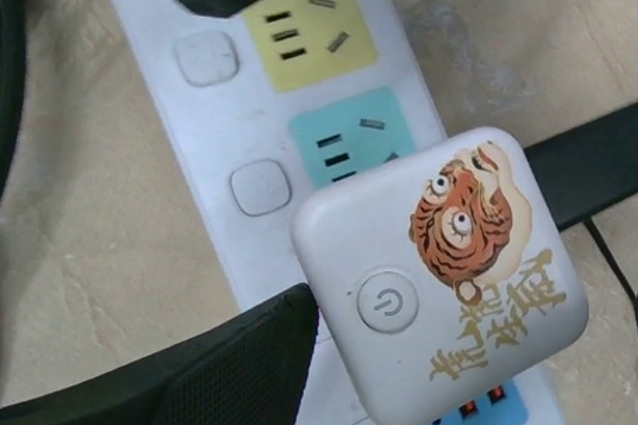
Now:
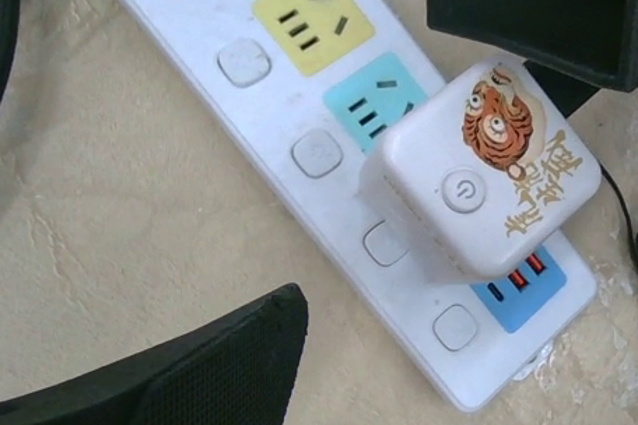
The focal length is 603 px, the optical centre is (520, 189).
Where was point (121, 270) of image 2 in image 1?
[167, 333]
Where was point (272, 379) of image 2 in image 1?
on the gripper
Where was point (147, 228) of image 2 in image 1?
[192, 282]
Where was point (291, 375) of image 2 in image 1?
on the gripper
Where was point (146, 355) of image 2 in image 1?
on the gripper
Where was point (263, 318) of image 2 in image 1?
on the gripper
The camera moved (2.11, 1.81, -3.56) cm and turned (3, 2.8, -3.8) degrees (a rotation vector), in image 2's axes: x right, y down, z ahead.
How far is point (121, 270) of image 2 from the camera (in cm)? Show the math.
Match in image 1: (167, 333)
Lens distortion: small
With the camera's turn undone = (167, 333) rotated by (-3, -2.8, 3.8) degrees = (111, 346)
Parallax in y = 346 - 270 = 76 px
Pixels from centre = 346 - 189 = 157 px
Depth = (focal length · move down - pixels from centre · move ahead) / parallax = (603 · 1.81 - 157 · (-3.56)) / 76 = (1091.43 - (-558.92)) / 76 = 1650.35 / 76 = 21.7 cm
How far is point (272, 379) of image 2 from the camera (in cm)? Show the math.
Match in image 1: it moves with the camera, so can't triangulate
Depth by eye ≈ 12.7 cm
